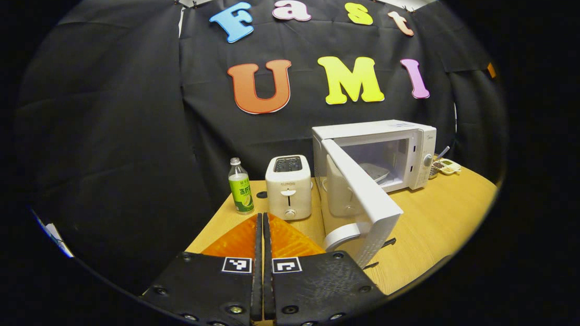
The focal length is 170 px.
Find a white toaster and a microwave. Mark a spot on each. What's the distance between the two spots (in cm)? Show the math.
White toaster: pixel (289, 183), depth ~ 38.2 cm
Microwave: pixel (373, 155), depth ~ 54.0 cm
Gap across the image ~ 35.2 cm
Depth gap = 54.0 - 38.2 = 15.8 cm
Straight-line distance = sqrt(gap across the image**2 + depth gap**2) = sqrt(35.2**2 + 15.8**2) = 38.6 cm
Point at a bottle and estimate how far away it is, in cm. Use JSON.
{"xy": [238, 176], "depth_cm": 45.1}
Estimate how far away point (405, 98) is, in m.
0.654
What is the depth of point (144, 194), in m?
0.509
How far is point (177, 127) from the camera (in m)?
0.673
